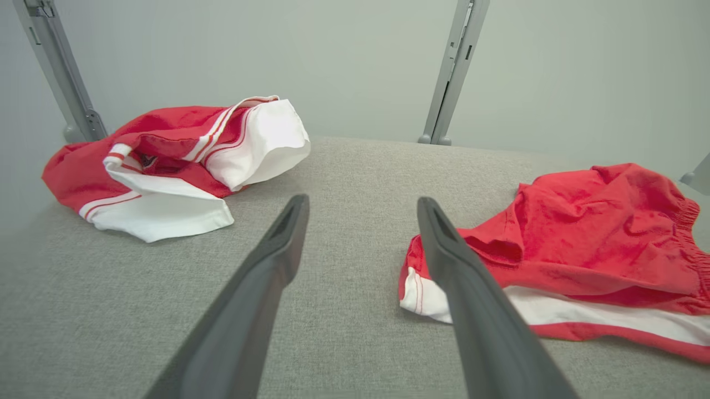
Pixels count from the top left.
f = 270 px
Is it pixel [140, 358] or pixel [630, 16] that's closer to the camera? pixel [140, 358]
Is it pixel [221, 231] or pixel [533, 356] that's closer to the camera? pixel [533, 356]
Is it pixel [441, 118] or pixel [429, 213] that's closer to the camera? pixel [429, 213]
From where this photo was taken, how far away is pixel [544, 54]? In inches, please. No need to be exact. 28
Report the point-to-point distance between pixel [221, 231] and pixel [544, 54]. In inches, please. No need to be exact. 35
